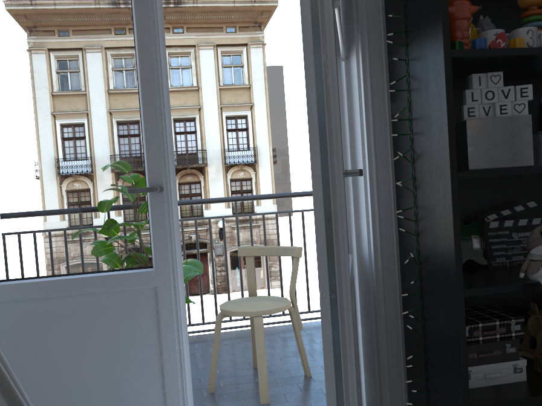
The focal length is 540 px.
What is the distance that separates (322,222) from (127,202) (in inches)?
29.0

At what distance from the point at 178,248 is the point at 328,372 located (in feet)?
2.35

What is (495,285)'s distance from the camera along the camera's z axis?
140 cm

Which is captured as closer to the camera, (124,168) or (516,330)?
(516,330)

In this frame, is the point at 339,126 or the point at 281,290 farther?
the point at 281,290

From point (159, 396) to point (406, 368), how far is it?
2.65 ft

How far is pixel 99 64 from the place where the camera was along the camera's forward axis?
1711 mm

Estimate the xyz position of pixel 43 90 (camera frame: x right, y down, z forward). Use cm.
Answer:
(-71, -35, 168)

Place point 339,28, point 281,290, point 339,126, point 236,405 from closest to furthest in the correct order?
point 339,126, point 339,28, point 236,405, point 281,290

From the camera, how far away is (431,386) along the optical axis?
154 centimetres

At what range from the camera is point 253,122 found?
2427 cm

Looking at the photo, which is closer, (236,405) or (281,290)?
(236,405)

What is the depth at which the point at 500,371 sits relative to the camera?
151cm

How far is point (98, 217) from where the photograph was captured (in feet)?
5.63

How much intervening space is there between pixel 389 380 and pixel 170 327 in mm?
732

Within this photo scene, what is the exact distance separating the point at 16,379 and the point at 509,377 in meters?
1.28

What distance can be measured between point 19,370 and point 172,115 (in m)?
22.7

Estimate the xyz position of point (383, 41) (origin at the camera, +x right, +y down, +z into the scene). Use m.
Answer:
(0.35, -0.51, 1.70)

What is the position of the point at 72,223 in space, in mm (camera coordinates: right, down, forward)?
(-635, 67, 1700)

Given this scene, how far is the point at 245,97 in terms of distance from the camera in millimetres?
24231

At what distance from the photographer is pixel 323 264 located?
130 centimetres

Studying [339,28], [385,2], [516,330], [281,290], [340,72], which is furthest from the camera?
[281,290]

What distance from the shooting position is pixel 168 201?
5.74ft
